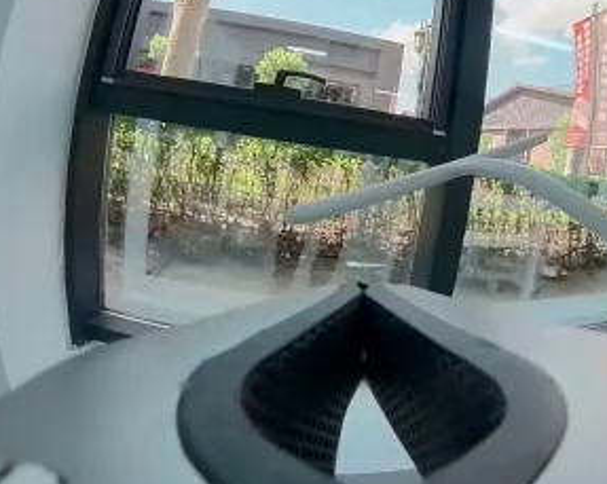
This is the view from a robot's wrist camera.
Let me know the depth of the squeegee at 529,174. Roughly is fine.
Around 140 mm
Please compute the straight-line distance between the squeegee at 529,174 and point 337,127. Roughly is fine.
Around 598 mm
Could you estimate how far point 83,127 is from the camera? Roughly is fine.
Around 654 mm
What depth would a depth sensor at the camera report for point 337,127? Roughly is fine.
Around 691 mm
Between point 500,263 and point 455,151, which is nearer the lens?
Point 455,151
Is point 407,36 less than 1000 mm away from where the picture was taken?
Yes
Identify the one closer to the camera: point 284,282 or point 470,53.
Point 470,53
